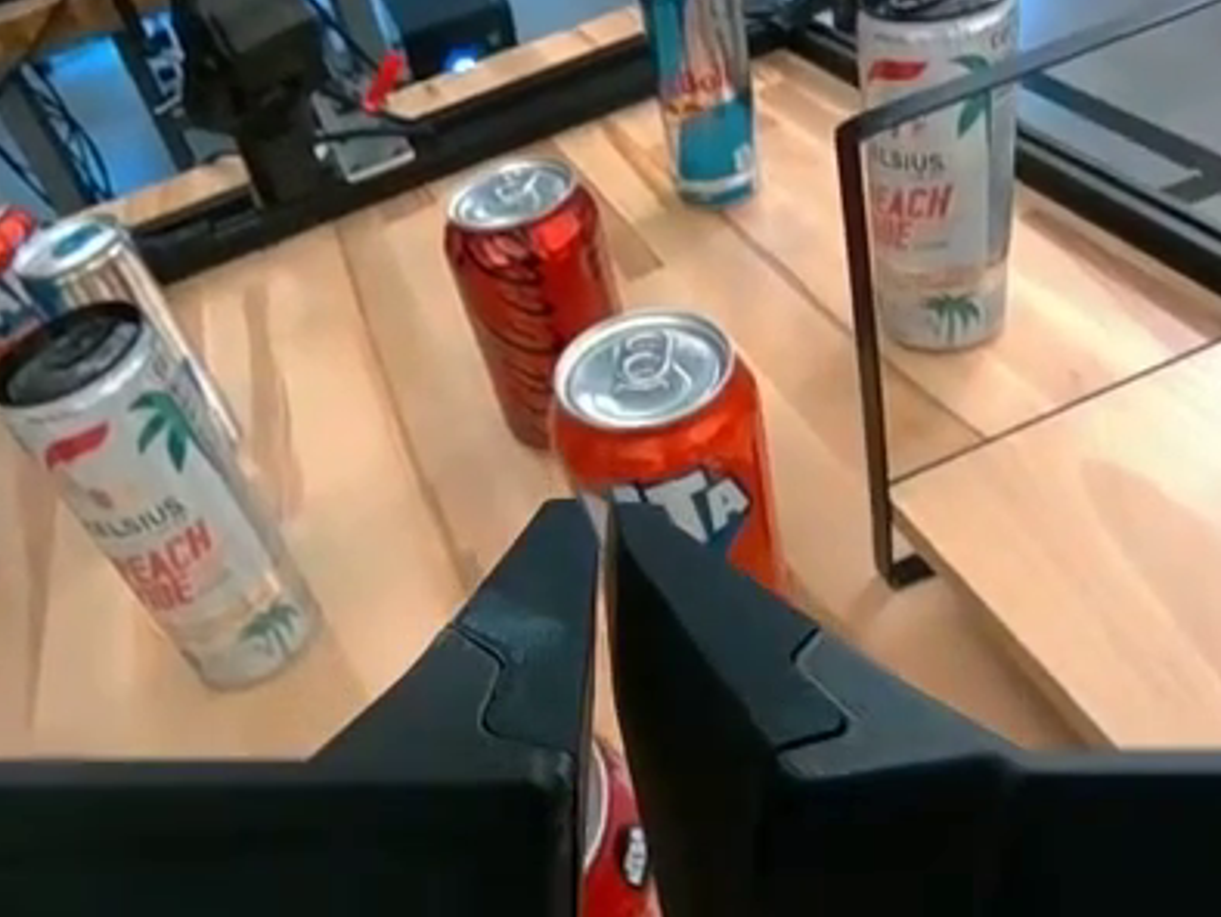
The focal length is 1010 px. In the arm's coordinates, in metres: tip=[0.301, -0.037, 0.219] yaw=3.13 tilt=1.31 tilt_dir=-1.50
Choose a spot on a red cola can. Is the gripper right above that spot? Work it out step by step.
Red cola can: at (522, 215)
Where the gripper would land: below the picture
Gap right in the picture ≈ -0.039 m
Gap up in the picture ≈ 0.276 m
Picture right, in the arm's axes = (cos(yaw), sin(yaw)) = (cos(3.13), sin(3.13)) = (-1.000, 0.012)
Picture up, in the arm's axes = (-sin(yaw), cos(yaw)) = (-0.012, -1.000)
Move = gap right × picture right + gap up × picture up = -0.039 × (-1.000, 0.012) + 0.276 × (-0.012, -1.000) = (0.036, -0.276) m
Target = tip + move = (0.301, -0.037) + (0.036, -0.276) = (0.337, -0.313) m
Distance to move = √(0.036² + (-0.276)²) = 0.278 m
Lined up (within 0.02 m)? 0.278 ≥ 0.02, so no
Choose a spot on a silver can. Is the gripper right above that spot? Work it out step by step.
Silver can: at (82, 267)
Where the gripper would land: below the picture
Gap right in the picture ≈ -0.240 m
Gap up in the picture ≈ 0.312 m
Picture right, in the arm's axes = (cos(yaw), sin(yaw)) = (cos(3.13), sin(3.13)) = (-1.000, 0.012)
Picture up, in the arm's axes = (-sin(yaw), cos(yaw)) = (-0.012, -1.000)
Move = gap right × picture right + gap up × picture up = -0.240 × (-1.000, 0.012) + 0.312 × (-0.012, -1.000) = (0.236, -0.315) m
Target = tip + move = (0.301, -0.037) + (0.236, -0.315) = (0.537, -0.352) m
Distance to move = √(0.236² + (-0.315)²) = 0.394 m
Lined up (within 0.02 m)? 0.394 ≥ 0.02, so no
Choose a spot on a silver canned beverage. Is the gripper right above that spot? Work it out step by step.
Silver canned beverage: at (97, 391)
Where the gripper would land: below the picture
Gap right in the picture ≈ -0.170 m
Gap up in the picture ≈ 0.176 m
Picture right, in the arm's axes = (cos(yaw), sin(yaw)) = (cos(3.13), sin(3.13)) = (-1.000, 0.012)
Picture up, in the arm's axes = (-sin(yaw), cos(yaw)) = (-0.012, -1.000)
Move = gap right × picture right + gap up × picture up = -0.170 × (-1.000, 0.012) + 0.176 × (-0.012, -1.000) = (0.168, -0.178) m
Target = tip + move = (0.301, -0.037) + (0.168, -0.178) = (0.469, -0.215) m
Distance to move = √(0.168² + (-0.178)²) = 0.245 m
Lined up (within 0.02 m)? 0.245 ≥ 0.02, so no
